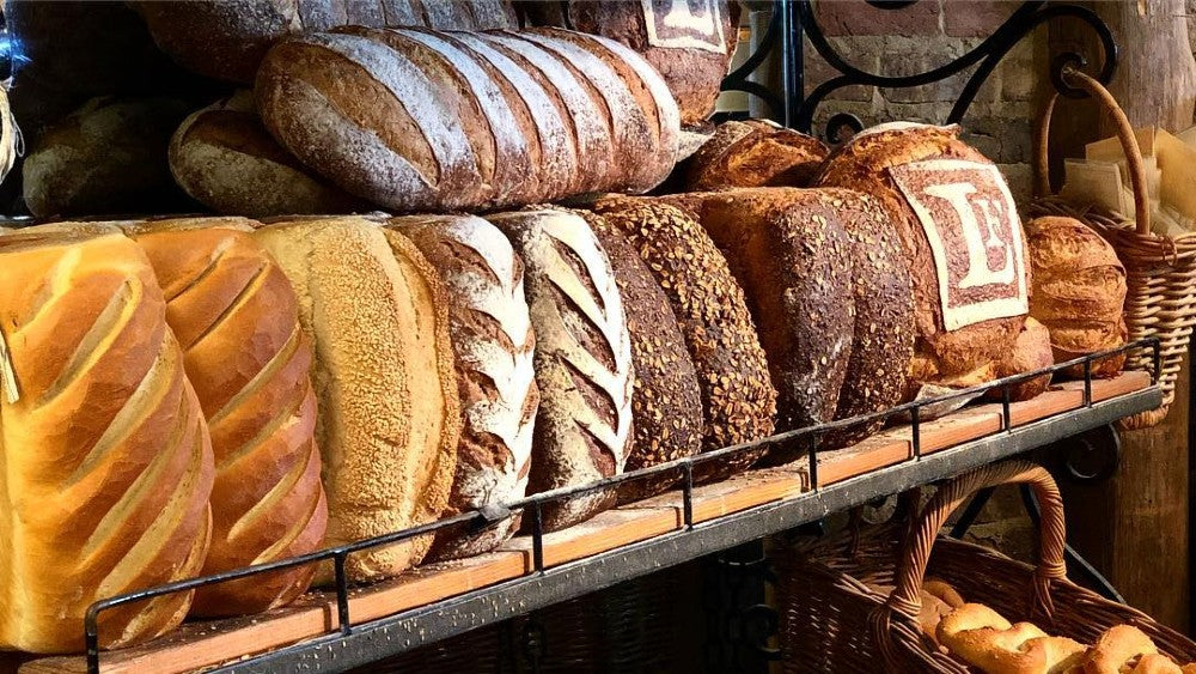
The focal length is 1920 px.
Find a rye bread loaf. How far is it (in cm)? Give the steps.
Position in the image: (373, 382)
Edge pixels: (348, 217), (406, 569)
Size in the image = √((406 - 348)² + (569 - 217)²) = 357 px
Real size ≈ 25.3 cm
Depth = focal length × real size / size in the image = 1920 × 25.3 / 357 = 136.1 cm
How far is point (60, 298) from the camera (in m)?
1.184
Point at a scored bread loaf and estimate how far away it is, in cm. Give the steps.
Position in the image: (244, 405)
Edge pixels: (212, 218), (280, 602)
Size in the image = √((280 - 212)² + (602 - 218)²) = 390 px
Real size ≈ 25.9 cm
Depth = focal length × real size / size in the image = 1920 × 25.9 / 390 = 127.5 cm
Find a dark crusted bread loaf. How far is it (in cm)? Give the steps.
Position in the image: (652, 366)
Edge pixels: (604, 218), (673, 481)
Size in the image = √((673 - 604)² + (481 - 218)²) = 272 px
Real size ≈ 22.8 cm
Depth = focal length × real size / size in the image = 1920 × 22.8 / 272 = 160.9 cm
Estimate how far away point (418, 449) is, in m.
1.376
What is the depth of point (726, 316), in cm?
169.1
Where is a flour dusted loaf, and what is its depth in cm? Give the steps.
Position in the image: (468, 114)
Edge pixels: (260, 103), (676, 128)
Size in the image = √((676 - 260)² + (128 - 103)²) = 417 px
Real size ≈ 34.2 cm
Depth = focal length × real size / size in the image = 1920 × 34.2 / 417 = 157.5 cm
